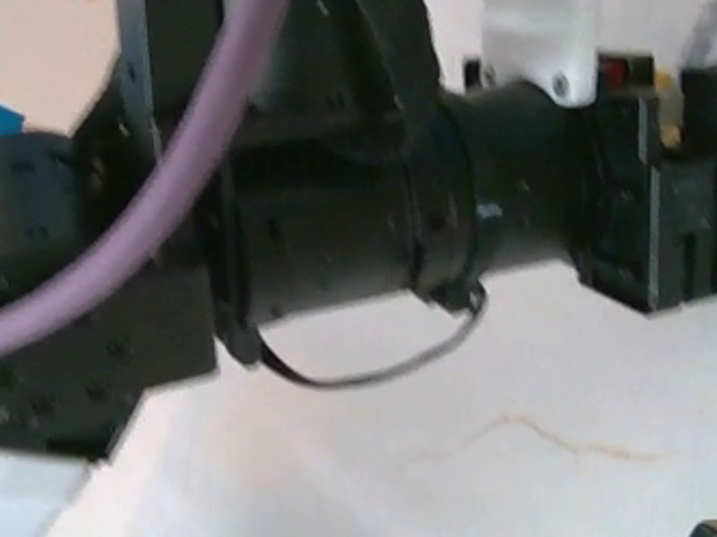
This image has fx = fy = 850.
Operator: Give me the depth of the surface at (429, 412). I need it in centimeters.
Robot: 41.8 cm.
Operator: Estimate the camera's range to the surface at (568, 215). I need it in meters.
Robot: 0.253 m.
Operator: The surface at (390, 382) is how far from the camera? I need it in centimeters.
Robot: 44.4 cm.
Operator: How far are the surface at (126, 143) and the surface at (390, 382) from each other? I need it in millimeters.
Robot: 252 mm.
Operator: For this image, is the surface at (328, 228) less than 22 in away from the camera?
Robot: Yes.
